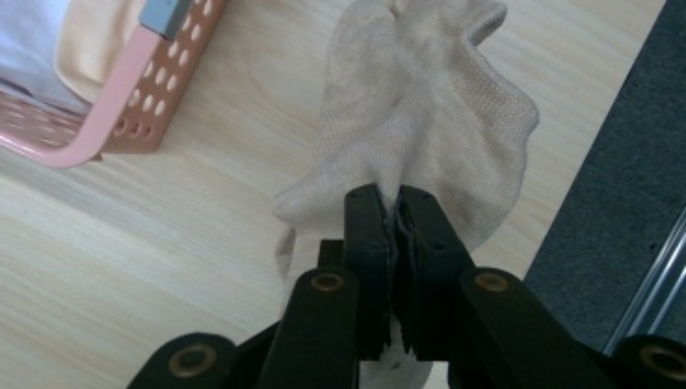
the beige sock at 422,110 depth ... 100 mm
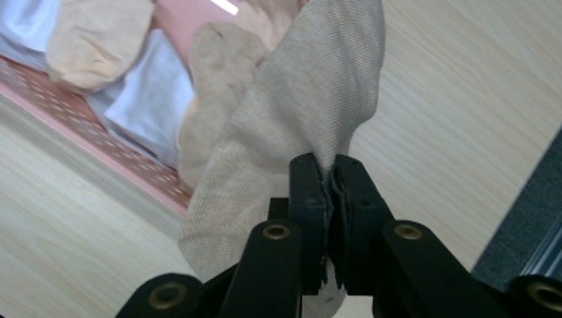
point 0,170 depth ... 286 mm
